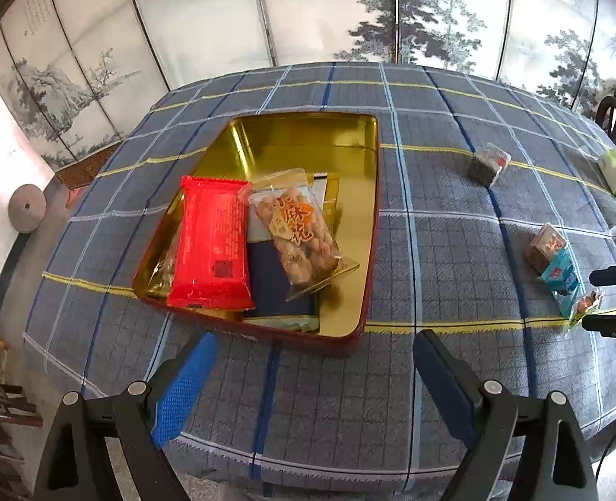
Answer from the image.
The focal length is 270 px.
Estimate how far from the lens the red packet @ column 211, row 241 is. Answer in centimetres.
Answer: 18.6 centimetres
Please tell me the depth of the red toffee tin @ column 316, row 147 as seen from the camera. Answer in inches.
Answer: 12.0 inches
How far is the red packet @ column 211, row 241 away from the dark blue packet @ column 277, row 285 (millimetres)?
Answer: 58 millimetres
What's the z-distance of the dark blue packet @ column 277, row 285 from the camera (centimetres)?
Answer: 18.7 centimetres
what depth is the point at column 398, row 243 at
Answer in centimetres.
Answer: 22.1 centimetres
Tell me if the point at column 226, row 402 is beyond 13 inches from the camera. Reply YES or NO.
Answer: NO
